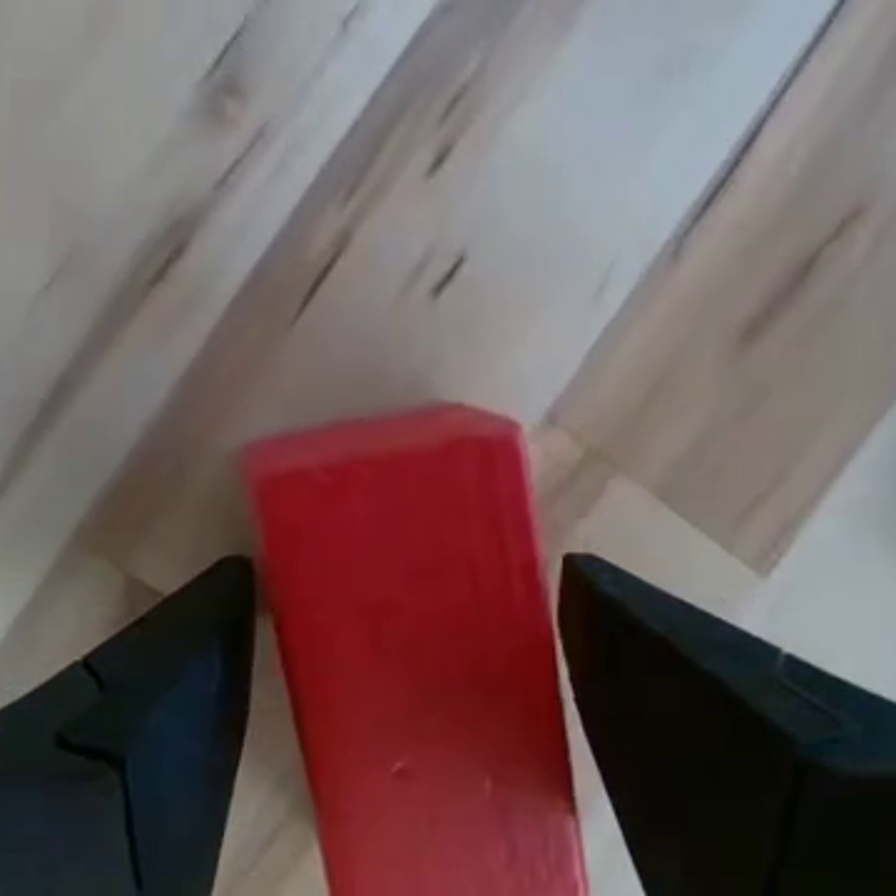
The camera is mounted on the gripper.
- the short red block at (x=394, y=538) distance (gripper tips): 29 millimeters
